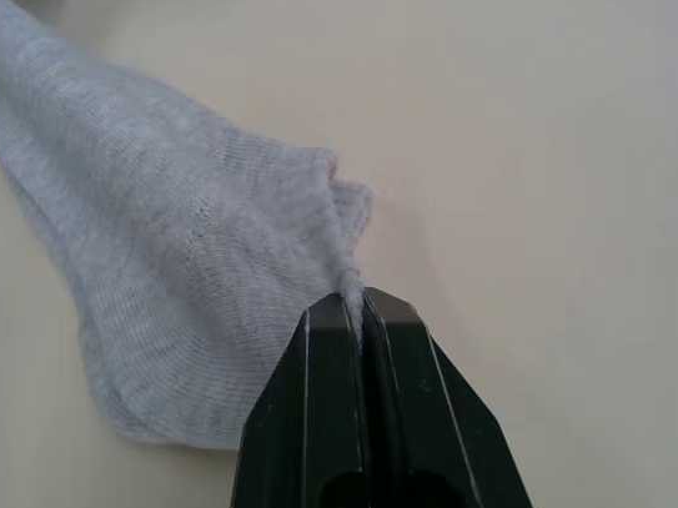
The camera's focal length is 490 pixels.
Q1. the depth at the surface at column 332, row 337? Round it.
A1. about 7 centimeters

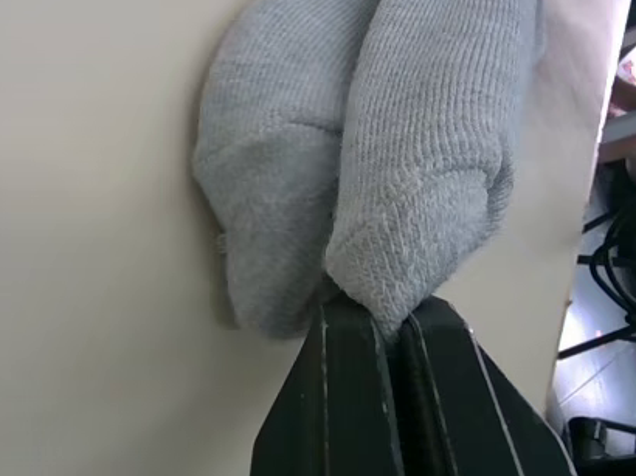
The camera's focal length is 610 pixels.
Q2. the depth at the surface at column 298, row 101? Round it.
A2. about 12 centimeters

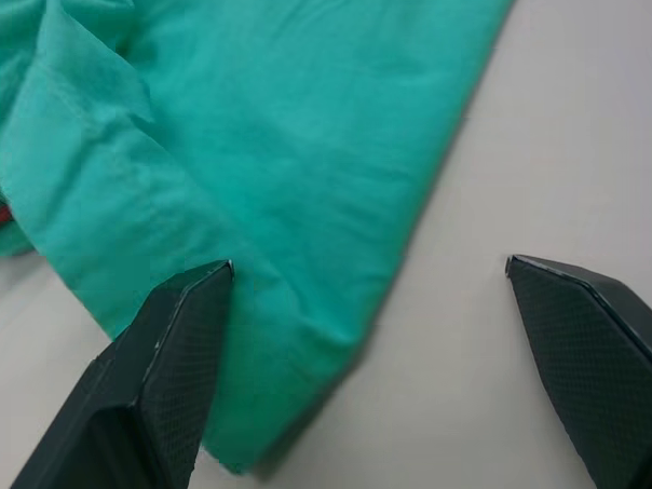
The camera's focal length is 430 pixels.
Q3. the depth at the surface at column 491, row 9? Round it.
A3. about 11 centimeters

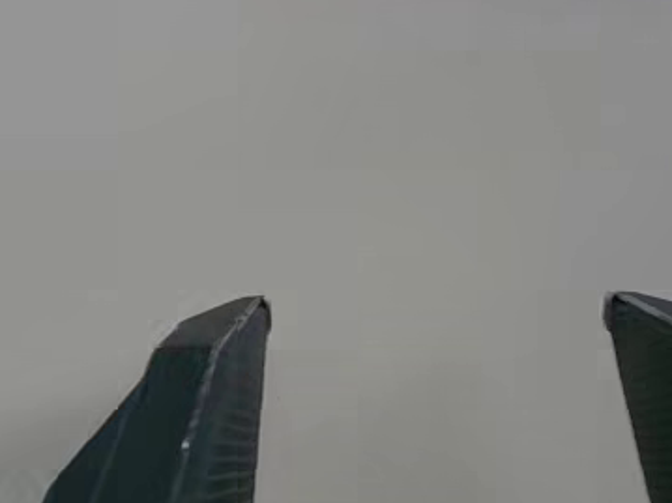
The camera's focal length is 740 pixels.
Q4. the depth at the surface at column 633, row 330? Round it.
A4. about 9 centimeters

